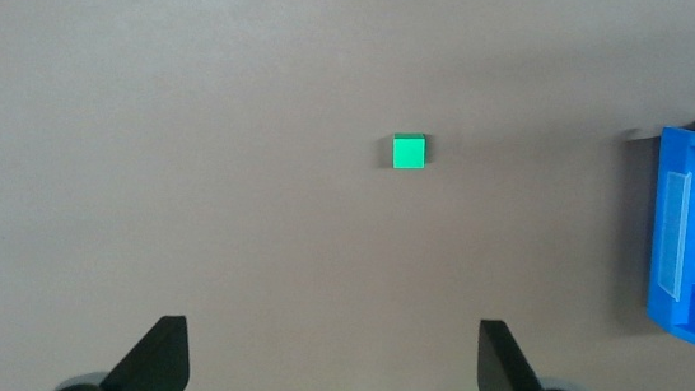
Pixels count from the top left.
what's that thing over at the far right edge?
part of a blue plastic container
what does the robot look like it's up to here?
probably picking up a block
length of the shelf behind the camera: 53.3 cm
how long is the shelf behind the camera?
the shelf behind the camera is 53.3 cm long.
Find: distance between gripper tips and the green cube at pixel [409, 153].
418 millimeters.
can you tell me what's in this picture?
a small green cube sits on a plain greyish-beige surface, with part of a blue container at the right edge and two dark gripper fingers at the bottom.
